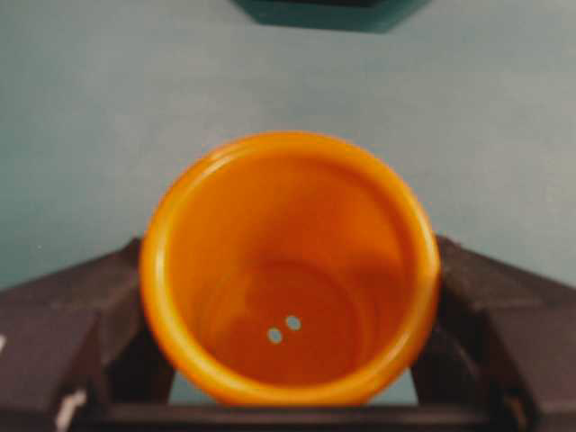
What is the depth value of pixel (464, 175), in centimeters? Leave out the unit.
30.0
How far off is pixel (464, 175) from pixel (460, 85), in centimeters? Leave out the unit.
6.0
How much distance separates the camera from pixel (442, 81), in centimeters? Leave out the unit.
32.8
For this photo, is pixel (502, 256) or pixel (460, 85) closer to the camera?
pixel (502, 256)
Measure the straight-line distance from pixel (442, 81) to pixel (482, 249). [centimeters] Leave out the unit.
10.5
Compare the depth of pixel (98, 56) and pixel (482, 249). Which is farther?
pixel (98, 56)
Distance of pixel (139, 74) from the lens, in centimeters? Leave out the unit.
32.3
